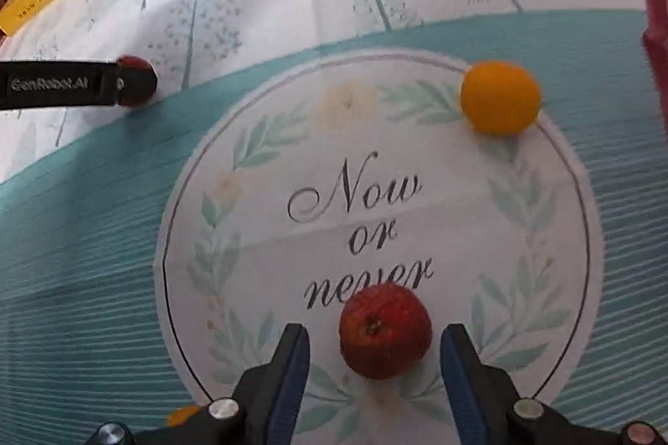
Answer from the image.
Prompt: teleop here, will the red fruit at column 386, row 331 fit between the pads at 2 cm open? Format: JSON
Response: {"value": false}

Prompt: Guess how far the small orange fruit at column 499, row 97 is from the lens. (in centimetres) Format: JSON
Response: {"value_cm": 14.4}

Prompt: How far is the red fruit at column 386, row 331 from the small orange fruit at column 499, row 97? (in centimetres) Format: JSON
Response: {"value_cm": 9.9}

